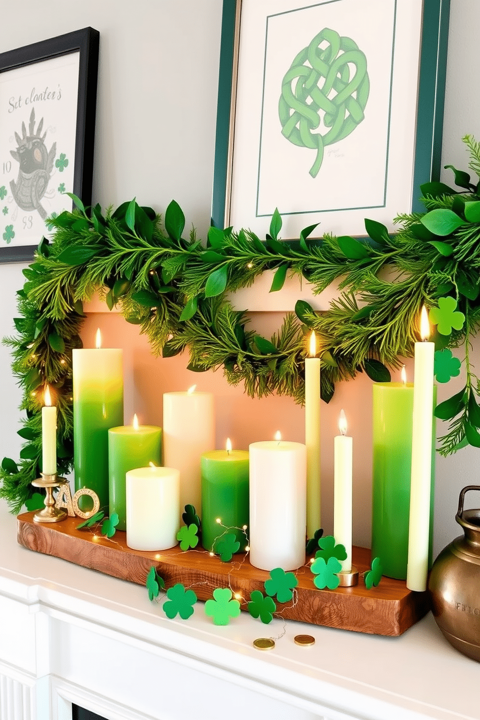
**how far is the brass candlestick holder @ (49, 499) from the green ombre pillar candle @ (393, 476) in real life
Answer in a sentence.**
In the real scene, the green ombre pillar candle @ (393, 476) and the brass candlestick holder @ (49, 499) are separated by 2 feet, point to point.

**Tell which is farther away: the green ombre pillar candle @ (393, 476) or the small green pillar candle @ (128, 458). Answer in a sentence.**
From the camera's viewpoint, the farther of the green ombre pillar candle @ (393, 476) and the small green pillar candle @ (128, 458) is the small green pillar candle.

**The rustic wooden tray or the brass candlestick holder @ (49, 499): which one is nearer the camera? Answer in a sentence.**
Of the rustic wooden tray and the brass candlestick holder @ (49, 499), the lower depth value goes to the rustic wooden tray.

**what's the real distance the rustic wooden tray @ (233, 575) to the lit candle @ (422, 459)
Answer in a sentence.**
The straight-line distance between the rustic wooden tray @ (233, 575) and the lit candle @ (422, 459) is 1 foot.

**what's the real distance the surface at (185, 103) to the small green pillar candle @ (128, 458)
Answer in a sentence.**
Going straight from the surface at (185, 103) to the small green pillar candle @ (128, 458) covers 2 feet.

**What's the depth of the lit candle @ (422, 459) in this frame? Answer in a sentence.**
Measured from the camera, the lit candle @ (422, 459) is 4 feet away.

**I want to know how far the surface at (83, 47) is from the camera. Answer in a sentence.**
The surface at (83, 47) lies at roughly 5 feet from the camera.

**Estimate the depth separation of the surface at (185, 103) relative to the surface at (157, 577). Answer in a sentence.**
The offset in depth of the surface at (185, 103) relative to the surface at (157, 577) is 1 foot.

